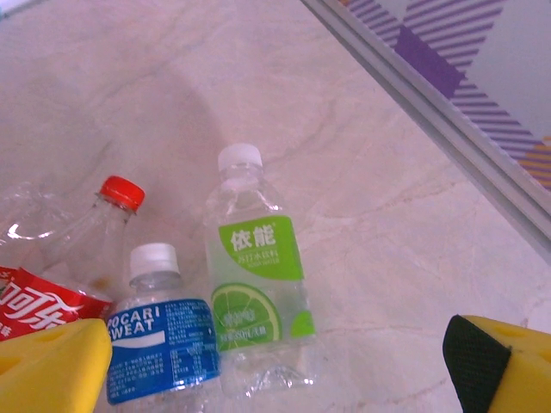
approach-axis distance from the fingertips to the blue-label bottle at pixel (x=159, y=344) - 62 mm.
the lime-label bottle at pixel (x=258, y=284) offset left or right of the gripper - 9 mm to the left.
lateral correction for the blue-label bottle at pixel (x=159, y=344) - Left.
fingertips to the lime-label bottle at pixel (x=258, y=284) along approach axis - 85 mm.
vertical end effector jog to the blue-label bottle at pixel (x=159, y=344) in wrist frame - 74 mm down.
